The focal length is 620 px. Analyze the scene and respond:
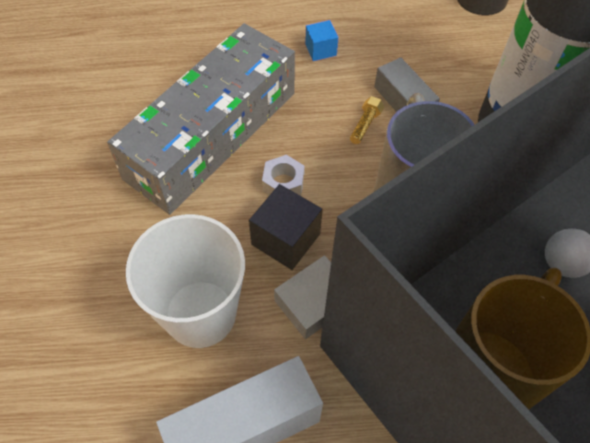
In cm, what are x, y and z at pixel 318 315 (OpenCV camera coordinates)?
(1.9, 7.9, 53.1)

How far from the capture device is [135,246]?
18.96 inches

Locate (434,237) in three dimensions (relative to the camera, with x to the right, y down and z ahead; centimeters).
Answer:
(11.0, 1.2, 50.4)

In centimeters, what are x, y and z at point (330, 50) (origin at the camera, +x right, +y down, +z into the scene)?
(4.0, -19.3, 70.7)

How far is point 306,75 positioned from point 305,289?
10.77 inches

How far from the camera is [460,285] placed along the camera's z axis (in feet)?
1.876

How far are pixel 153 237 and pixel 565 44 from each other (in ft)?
1.204

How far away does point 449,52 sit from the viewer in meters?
0.721

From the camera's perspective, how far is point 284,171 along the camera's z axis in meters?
0.630

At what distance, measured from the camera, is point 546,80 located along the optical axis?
0.406m

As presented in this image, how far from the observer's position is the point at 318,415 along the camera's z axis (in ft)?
1.603

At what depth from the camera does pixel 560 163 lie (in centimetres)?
59.4

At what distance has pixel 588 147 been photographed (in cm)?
62.2

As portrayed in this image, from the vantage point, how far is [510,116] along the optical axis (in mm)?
406

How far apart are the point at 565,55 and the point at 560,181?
14.5 centimetres
